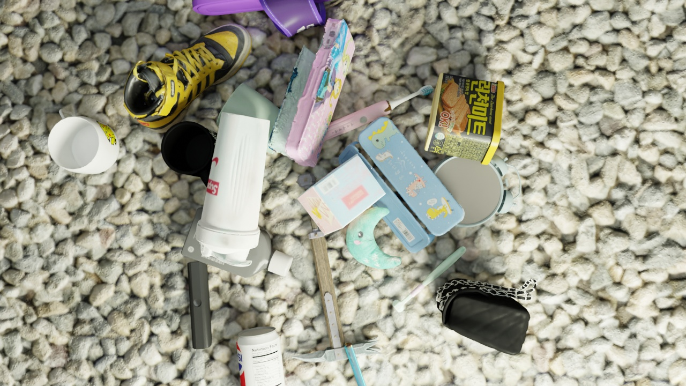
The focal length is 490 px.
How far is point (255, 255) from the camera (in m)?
0.795
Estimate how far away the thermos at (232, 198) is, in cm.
74.2
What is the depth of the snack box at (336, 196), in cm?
77.3
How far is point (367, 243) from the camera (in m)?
0.790
